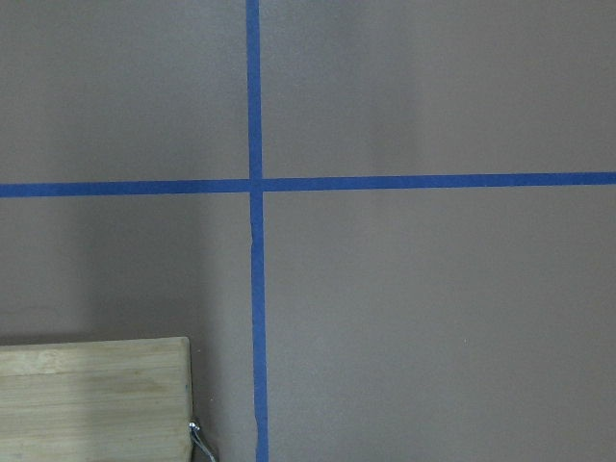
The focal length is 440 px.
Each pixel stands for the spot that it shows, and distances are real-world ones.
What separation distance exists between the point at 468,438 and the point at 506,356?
7.2cm

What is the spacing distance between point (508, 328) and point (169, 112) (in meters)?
0.314

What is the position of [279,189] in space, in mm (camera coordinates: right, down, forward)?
(-23, -31, 343)

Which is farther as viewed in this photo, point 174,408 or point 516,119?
point 516,119

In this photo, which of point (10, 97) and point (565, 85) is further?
point (565, 85)

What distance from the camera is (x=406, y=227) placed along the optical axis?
0.349 meters

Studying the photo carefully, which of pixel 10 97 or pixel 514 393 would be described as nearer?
pixel 10 97

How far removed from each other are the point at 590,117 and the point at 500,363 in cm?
20.9

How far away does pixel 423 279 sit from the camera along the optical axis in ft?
1.149

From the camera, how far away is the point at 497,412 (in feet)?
1.166

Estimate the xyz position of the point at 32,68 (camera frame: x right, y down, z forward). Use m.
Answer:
(-0.207, -0.120, 0.332)

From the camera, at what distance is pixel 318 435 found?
348 millimetres

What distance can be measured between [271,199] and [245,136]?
52 millimetres

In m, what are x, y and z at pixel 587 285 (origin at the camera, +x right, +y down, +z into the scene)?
(0.224, 0.045, 0.357)

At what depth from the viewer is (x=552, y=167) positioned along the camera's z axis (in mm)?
354

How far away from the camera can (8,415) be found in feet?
1.042

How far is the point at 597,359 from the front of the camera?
0.359 metres

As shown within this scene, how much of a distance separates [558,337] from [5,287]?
43.2cm

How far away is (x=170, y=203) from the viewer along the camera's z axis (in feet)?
1.112

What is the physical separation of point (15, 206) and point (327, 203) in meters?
0.235

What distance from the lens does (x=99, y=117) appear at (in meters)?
0.335
